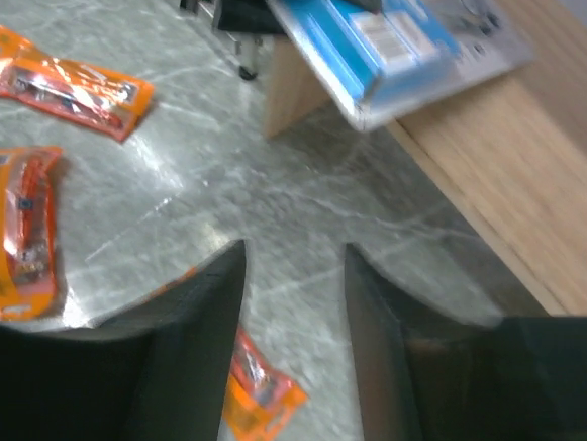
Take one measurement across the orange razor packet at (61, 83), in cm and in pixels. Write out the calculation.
Physical size ≈ 6.3 cm
Opposite edges: (50, 113), (71, 60)
Size in the image = sqrt((71 - 50)^2 + (113 - 60)^2) = 57 px
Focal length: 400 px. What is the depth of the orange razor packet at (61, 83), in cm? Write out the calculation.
Depth = focal length * physical size / size in the image = 400 * 6.3 / 57 = 44.2 cm
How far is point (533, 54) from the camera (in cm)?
30.6
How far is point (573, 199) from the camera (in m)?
0.271
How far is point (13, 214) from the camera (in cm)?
37.6
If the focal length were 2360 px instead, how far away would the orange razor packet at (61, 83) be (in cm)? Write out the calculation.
Depth = focal length * physical size / size in the image = 2360 * 6.3 / 57 = 260.8 cm
